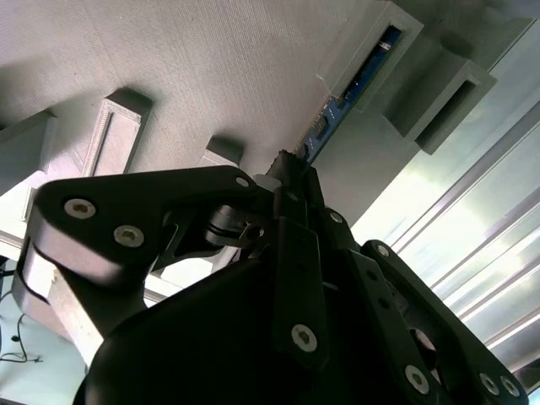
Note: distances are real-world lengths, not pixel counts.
The distance separating the point at <107, 92> and the point at <117, 149> is roughly 2.6 centimeters.
The additional distance from the camera to the point at <288, 173>, beyond the point at <42, 207>, is 7.2 centimeters.
With the point at <77, 245> set to zero depth, the point at <331, 56> sits at 7.0 centimeters.
The camera sees the point at <499, 391> at a depth of 8.1 centimeters.
The distance between the lens and the point at <107, 92> is 15.0 centimeters.
The point at <117, 149> is at a depth of 15.6 centimeters.
